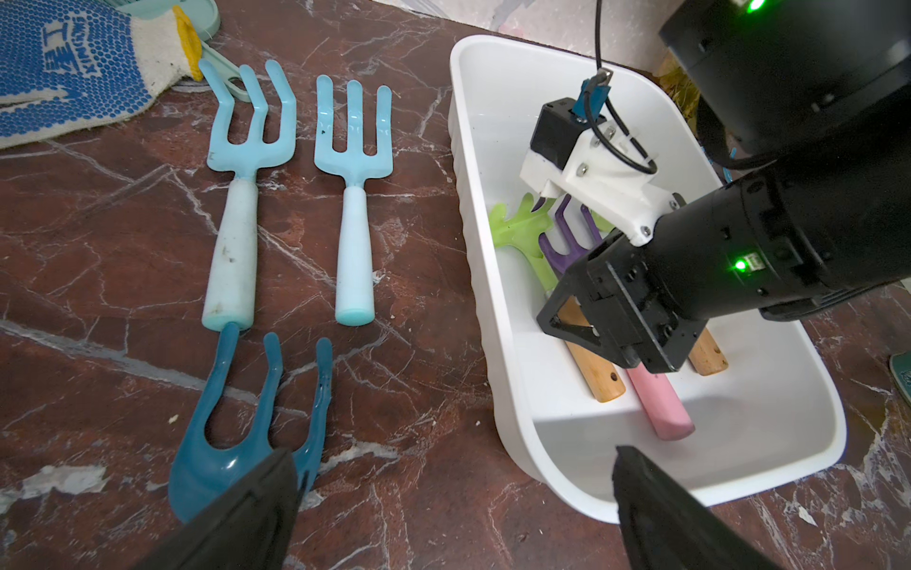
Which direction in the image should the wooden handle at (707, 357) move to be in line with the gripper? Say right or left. Left.
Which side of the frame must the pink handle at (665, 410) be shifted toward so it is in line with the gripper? Left.
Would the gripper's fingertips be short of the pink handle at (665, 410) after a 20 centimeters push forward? No.
